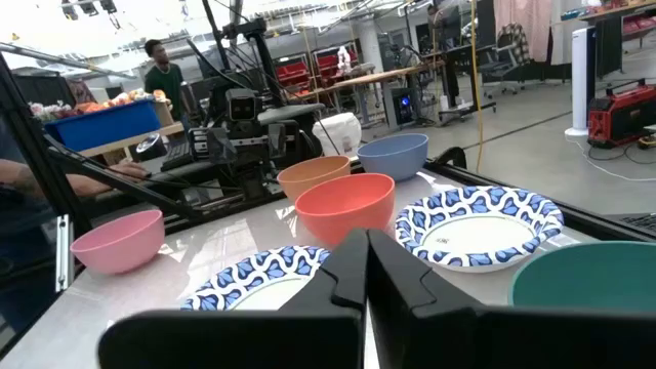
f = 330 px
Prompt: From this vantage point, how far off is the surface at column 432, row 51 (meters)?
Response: 4.05 meters

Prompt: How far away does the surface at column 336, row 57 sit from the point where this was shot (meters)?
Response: 4.24 meters

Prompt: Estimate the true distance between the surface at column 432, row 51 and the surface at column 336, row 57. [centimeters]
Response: 119 centimeters

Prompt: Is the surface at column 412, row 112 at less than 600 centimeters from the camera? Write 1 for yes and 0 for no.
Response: 1

